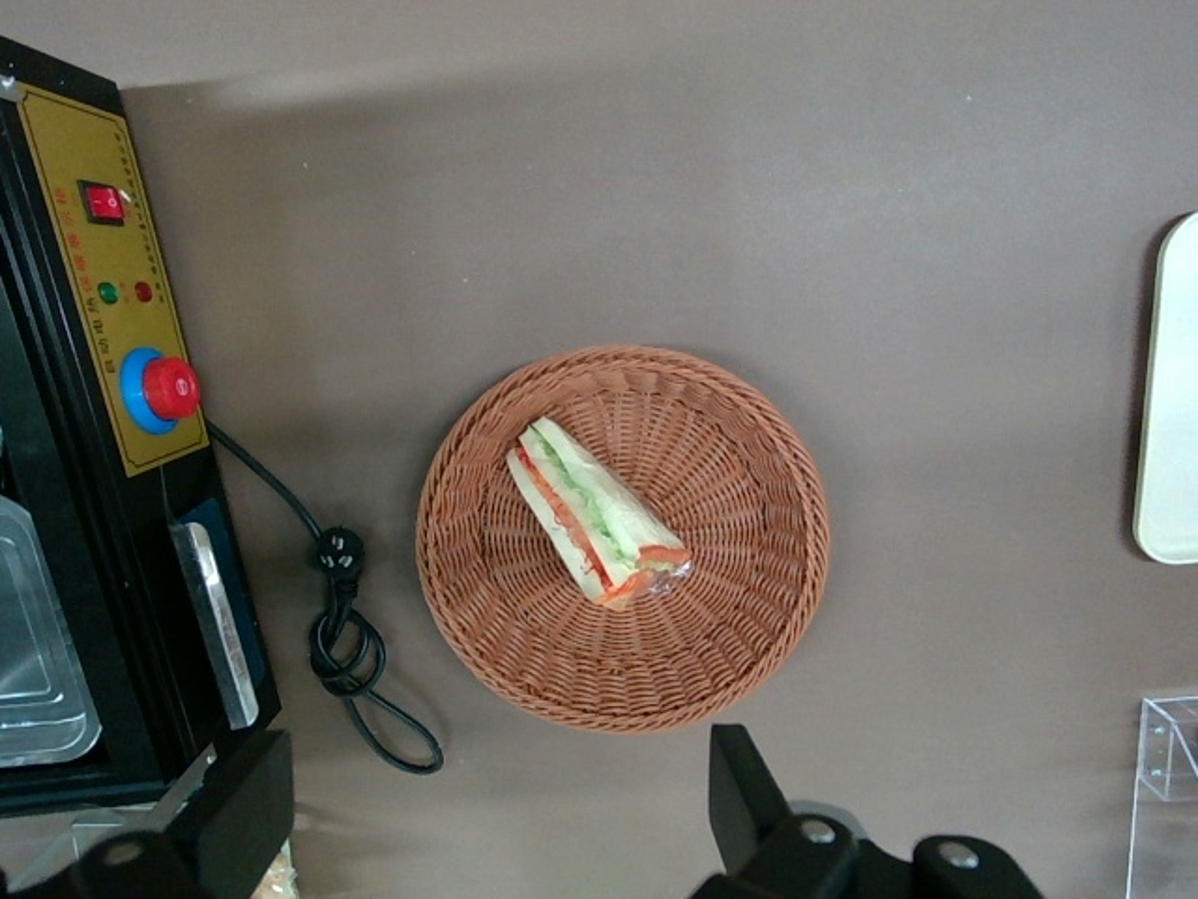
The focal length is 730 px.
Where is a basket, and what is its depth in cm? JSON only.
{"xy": [697, 441], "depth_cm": 54.4}
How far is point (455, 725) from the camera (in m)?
0.606
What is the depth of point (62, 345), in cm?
40.1
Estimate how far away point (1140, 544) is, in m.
0.564
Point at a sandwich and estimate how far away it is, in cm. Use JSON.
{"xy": [618, 551], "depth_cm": 47.0}
